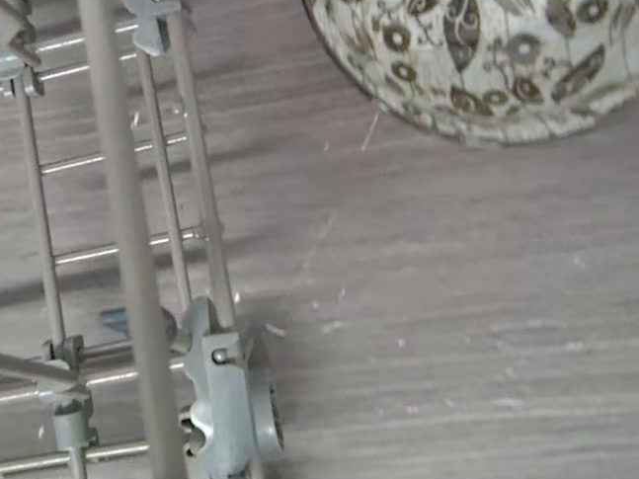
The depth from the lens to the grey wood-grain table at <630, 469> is 247 mm.
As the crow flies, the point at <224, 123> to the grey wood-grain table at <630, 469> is 172 mm.
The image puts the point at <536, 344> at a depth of 246 mm.
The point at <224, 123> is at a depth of 243 mm.
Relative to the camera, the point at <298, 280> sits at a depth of 245 mm.
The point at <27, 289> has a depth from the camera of 241 mm.
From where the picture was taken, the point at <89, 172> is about 239 mm away.
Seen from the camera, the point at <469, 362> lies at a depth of 246 mm.
